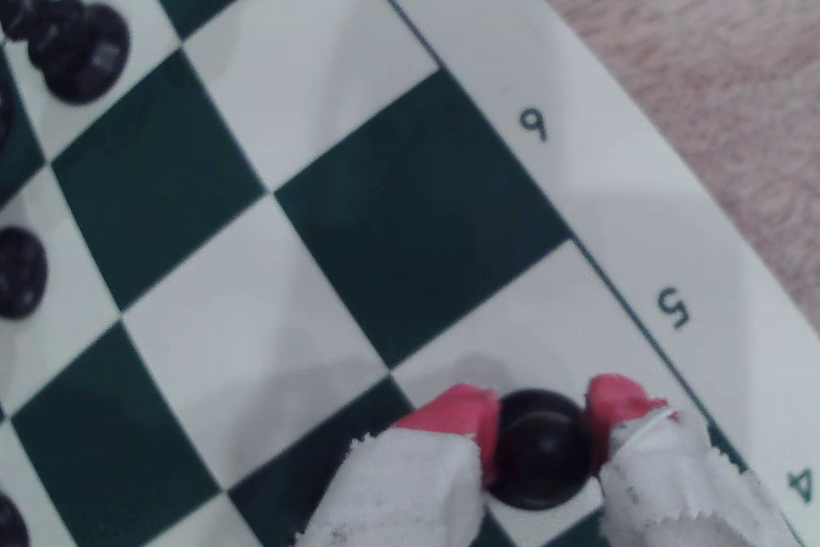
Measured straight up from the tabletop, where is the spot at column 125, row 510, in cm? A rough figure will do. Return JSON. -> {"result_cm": 0}
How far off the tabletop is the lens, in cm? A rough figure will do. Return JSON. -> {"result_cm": 14}
